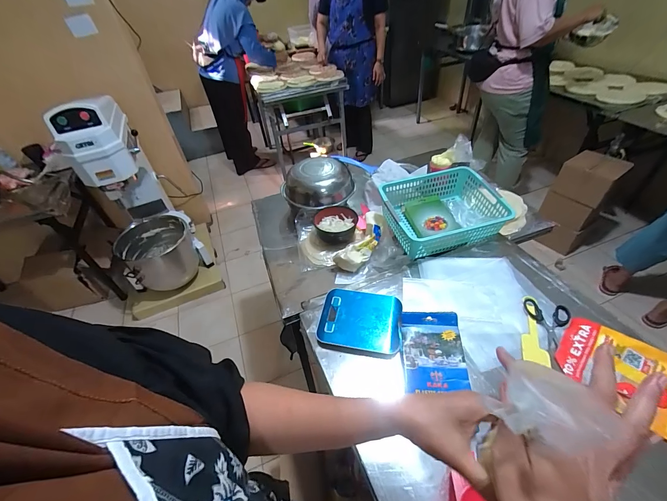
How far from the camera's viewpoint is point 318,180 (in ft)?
3.320

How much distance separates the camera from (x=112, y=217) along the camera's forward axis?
6.289 ft

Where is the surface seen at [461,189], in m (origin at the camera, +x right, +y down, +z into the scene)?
(0.412, -0.196, 0.970)

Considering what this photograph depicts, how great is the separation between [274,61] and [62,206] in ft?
5.846

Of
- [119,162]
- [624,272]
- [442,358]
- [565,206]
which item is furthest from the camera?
[565,206]

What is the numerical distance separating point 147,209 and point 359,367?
1.661 meters

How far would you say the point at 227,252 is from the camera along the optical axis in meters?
2.092

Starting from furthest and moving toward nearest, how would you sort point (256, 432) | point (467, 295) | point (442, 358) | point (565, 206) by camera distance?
point (565, 206), point (467, 295), point (442, 358), point (256, 432)

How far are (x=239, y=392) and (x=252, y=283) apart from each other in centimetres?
158.7

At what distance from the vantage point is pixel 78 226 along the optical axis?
6.435ft

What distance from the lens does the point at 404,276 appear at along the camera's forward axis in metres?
0.756

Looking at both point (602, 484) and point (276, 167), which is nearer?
point (602, 484)

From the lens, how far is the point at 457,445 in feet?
0.888

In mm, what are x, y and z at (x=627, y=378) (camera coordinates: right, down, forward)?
(541, 236, 553)

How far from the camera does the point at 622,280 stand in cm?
149.8

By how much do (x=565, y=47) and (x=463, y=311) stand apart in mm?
2371

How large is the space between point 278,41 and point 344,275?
2.204 m

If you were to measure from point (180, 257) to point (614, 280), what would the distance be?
7.388 feet

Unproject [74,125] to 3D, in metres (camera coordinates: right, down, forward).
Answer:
(-1.036, -0.500, 1.205)

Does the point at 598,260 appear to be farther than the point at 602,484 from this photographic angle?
Yes

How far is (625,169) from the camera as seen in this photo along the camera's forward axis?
4.950 ft

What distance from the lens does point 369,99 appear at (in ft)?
8.573

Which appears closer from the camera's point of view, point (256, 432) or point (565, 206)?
point (256, 432)
